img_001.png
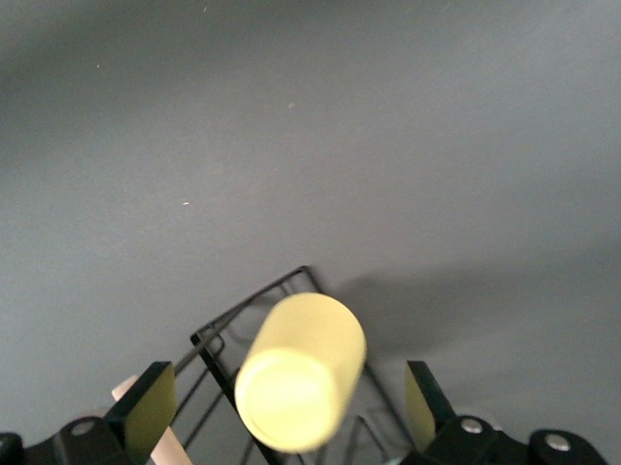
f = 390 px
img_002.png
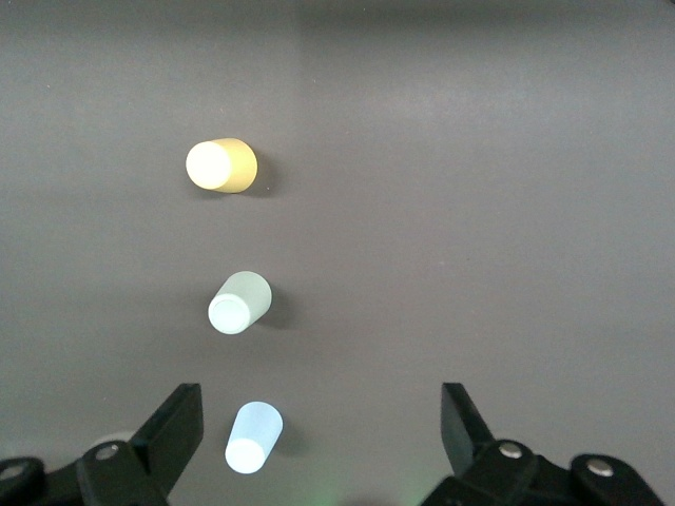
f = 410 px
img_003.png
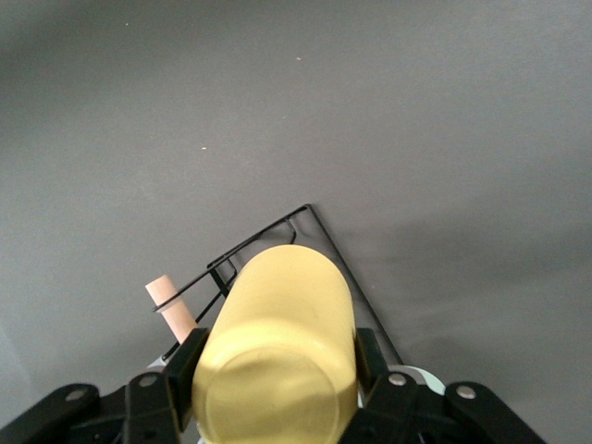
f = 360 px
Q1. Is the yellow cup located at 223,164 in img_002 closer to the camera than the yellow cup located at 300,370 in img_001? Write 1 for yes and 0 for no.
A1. 0

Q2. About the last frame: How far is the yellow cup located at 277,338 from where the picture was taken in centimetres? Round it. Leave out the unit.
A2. 12

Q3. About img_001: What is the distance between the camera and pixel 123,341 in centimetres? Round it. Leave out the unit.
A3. 39

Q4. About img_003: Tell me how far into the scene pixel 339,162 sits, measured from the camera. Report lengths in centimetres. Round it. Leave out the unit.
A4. 35

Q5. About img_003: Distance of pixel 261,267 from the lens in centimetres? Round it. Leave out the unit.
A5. 18

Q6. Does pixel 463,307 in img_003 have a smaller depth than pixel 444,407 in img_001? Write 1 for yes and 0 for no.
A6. 0

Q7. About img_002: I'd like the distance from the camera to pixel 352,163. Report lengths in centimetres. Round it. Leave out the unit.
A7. 57

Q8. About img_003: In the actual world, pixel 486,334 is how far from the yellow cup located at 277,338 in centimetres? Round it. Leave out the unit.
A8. 31

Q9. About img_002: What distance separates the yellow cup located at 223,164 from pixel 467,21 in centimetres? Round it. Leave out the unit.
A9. 36

